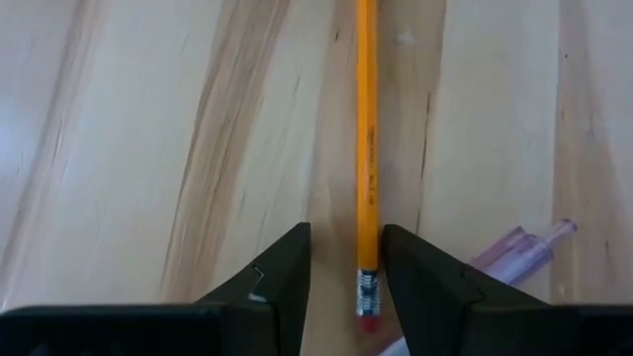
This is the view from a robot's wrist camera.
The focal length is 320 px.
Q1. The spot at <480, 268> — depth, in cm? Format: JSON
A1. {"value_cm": 10.5}

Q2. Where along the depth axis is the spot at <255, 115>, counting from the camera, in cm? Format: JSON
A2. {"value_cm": 11.6}

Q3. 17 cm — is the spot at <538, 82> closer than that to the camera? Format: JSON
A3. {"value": true}

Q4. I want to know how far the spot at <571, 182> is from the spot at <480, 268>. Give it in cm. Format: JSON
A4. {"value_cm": 4.4}

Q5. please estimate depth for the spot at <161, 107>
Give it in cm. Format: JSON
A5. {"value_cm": 11.7}

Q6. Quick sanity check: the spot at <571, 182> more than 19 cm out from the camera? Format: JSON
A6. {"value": false}

